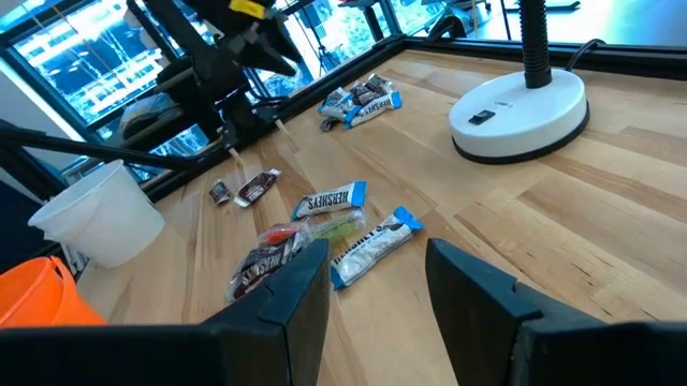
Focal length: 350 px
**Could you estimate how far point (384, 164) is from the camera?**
41.5 cm

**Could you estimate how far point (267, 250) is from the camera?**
36.1 cm

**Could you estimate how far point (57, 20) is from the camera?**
292.0 cm

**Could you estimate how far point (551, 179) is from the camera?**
28.3 cm

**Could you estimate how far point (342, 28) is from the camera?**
338.9 cm

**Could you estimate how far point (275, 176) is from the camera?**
51.6 cm

